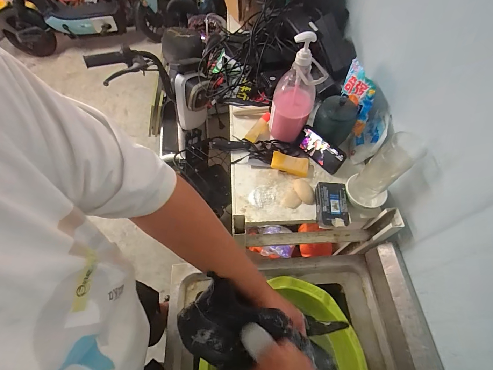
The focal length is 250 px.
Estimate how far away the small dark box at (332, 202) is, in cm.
65.7
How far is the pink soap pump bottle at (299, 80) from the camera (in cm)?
66.7
